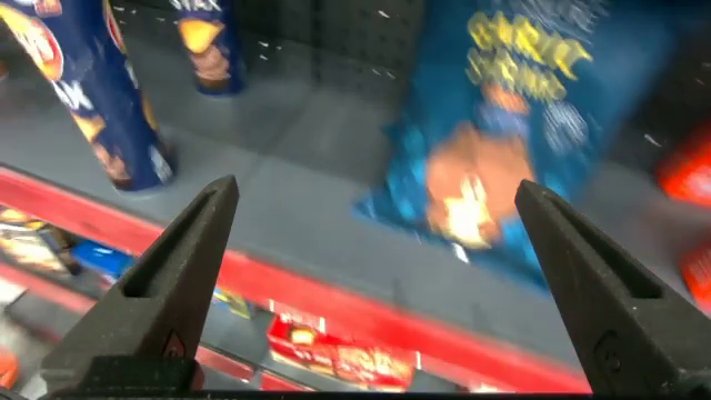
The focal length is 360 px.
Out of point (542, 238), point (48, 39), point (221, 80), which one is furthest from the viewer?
point (221, 80)

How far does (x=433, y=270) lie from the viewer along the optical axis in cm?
33.6

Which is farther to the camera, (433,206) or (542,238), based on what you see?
(433,206)

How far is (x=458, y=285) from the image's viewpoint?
0.328 m

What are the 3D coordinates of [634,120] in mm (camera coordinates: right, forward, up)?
(321, 420, 91)

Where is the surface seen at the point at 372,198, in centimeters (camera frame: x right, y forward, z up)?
(1.6, 36.5, 0.1)

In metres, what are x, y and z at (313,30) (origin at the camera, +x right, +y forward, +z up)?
(-0.056, 0.473, 0.220)

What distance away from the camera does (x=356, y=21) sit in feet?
1.472

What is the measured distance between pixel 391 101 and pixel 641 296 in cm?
44.7

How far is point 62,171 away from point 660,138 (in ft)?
2.217

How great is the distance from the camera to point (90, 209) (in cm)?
36.3

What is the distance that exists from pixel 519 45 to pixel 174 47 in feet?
1.659

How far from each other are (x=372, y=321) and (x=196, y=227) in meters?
0.252

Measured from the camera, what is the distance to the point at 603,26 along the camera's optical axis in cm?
27.4

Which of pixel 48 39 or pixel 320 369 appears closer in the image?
pixel 48 39

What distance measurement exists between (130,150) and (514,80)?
0.338 meters

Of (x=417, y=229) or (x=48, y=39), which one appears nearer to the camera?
(x=48, y=39)

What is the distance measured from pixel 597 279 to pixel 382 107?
432 mm

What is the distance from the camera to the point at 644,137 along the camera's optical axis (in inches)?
16.94

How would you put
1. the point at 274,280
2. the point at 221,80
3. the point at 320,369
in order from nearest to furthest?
the point at 274,280
the point at 221,80
the point at 320,369

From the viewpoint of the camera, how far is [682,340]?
6.6 centimetres

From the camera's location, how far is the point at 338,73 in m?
0.506

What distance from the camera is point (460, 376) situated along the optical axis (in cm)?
31.8
